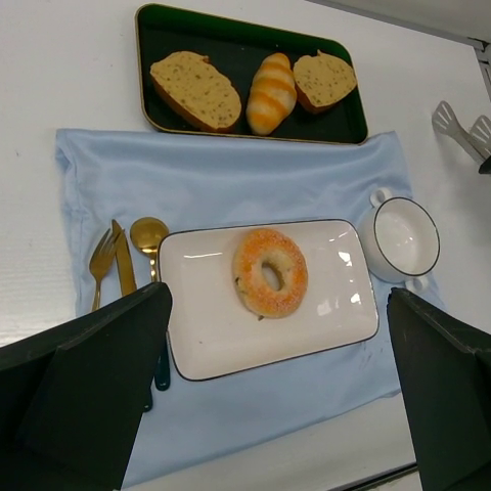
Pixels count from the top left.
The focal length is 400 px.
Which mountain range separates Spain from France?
The Pyrenees

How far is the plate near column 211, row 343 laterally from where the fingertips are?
3.1 in left

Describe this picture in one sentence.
A gripper hovers over a white table with a blue cloth, on which there is a bagel on a white rectangular plate, with cutlery to the left, a white two-handled bowl to the right and a dark green tray of bread behind.

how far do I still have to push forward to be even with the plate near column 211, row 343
4.2 in

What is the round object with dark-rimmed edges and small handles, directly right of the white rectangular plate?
It is a white two-handled bowl or cup.

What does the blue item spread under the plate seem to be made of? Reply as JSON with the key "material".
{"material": "fabric"}

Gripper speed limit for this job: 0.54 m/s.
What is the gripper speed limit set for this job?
The gripper speed limit is 0.54 m/s.

